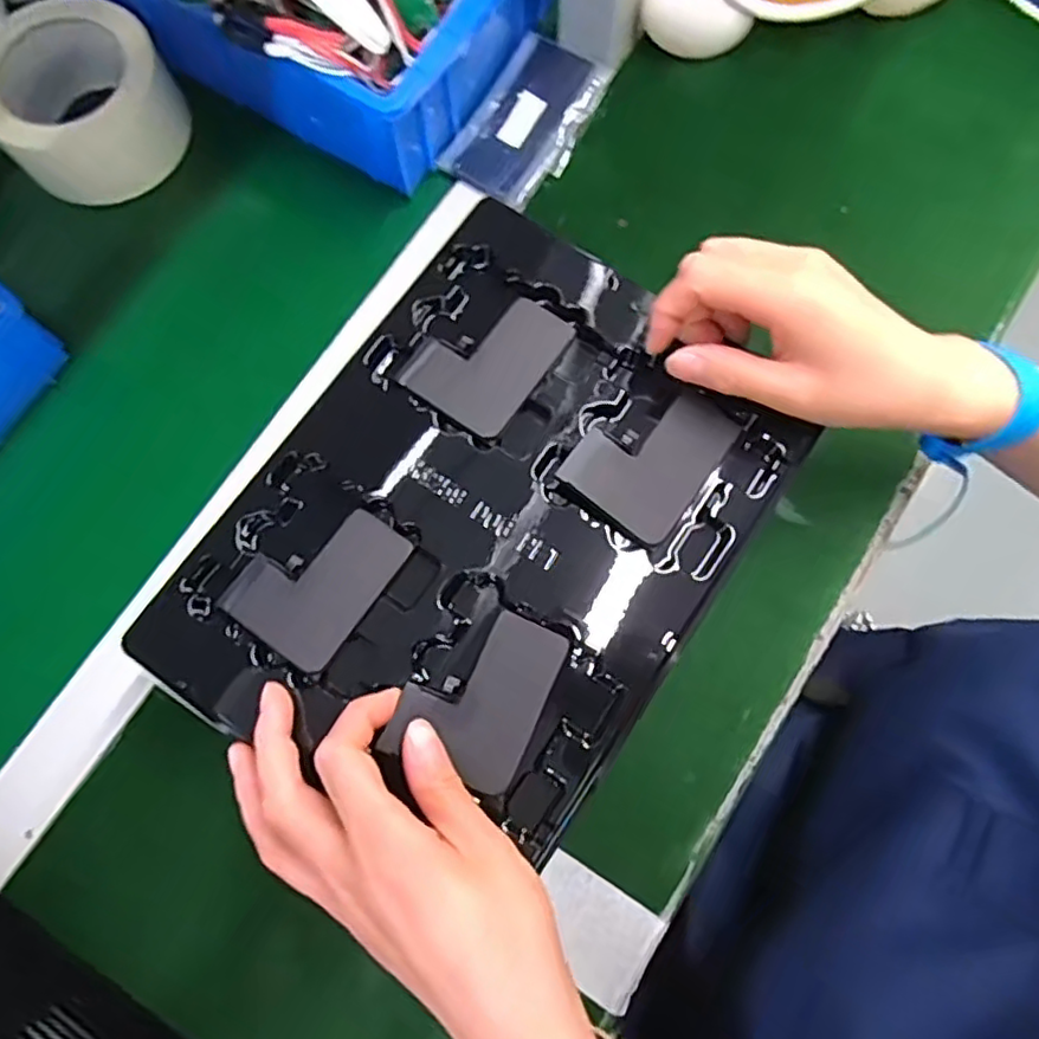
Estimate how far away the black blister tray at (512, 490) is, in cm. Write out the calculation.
Edge pixels: (620, 274), (301, 755)
True size ≈ 27.4 cm
Size in the image = √((620 − 301)² + (755 − 274)²) = 577 px
Focal length ≈ 710 px
Distance from the camera = focal length × true size / size in the image = 710 × 27.4 / 577 = 33.7 cm
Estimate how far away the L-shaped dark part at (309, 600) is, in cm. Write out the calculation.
Edge pixels: (365, 510), (265, 644)
True size ≈ 7.9 cm
Size in the image = √((365 − 265)² + (644 − 510)²) = 167 px
Distance from the camera = focal length × true size / size in the image = 710 × 7.9 / 167 = 33.6 cm
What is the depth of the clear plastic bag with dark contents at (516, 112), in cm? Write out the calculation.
Edge pixels: (568, 50), (485, 193)
True size ≈ 10.6 cm
Size in the image = √((568 − 485)² + (193 − 50)²) = 165 px
Distance from the camera = focal length × true size / size in the image = 710 × 10.6 / 165 = 45.6 cm
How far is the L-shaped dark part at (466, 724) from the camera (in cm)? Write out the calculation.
Edge pixels: (538, 625), (467, 786)
True size ≈ 7.8 cm
Size in the image = √((538 − 467)² + (786 − 625)²) = 176 px
Distance from the camera = focal length × true size / size in the image = 710 × 7.8 / 176 = 31.5 cm
